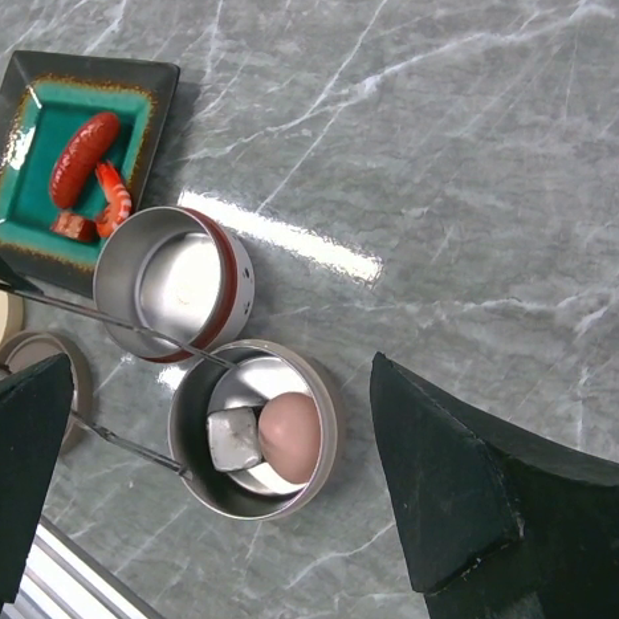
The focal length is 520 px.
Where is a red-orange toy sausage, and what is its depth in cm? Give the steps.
Location: (96, 137)
Edge pixels: (53, 202), (109, 113)
Span in pixels = √((109 − 53)² + (202 − 113)²) = 105 px
Physical span ≈ 9.1 cm
Distance from the camera = focal length × physical span / span in pixels = 520 × 9.1 / 105 = 45.1 cm
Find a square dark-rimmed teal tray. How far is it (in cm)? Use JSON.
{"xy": [51, 93], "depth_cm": 49.8}
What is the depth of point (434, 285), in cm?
34.5
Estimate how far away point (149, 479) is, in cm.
42.1
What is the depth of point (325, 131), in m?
0.391
